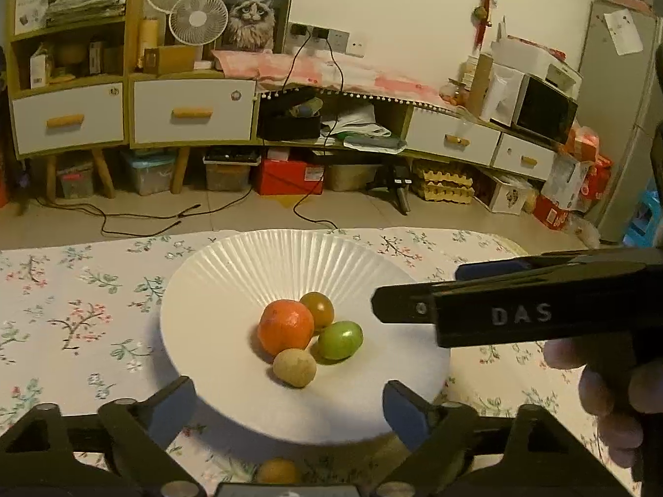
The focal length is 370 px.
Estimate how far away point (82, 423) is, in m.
0.083
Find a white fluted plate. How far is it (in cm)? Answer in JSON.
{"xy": [221, 279], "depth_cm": 29.0}
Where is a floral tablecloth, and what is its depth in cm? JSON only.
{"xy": [5, 318], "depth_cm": 25.4}
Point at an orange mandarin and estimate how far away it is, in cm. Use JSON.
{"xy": [285, 326], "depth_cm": 24.8}
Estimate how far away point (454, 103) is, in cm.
119.7
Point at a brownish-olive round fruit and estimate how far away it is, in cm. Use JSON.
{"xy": [317, 308], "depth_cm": 28.0}
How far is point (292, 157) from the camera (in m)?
1.180
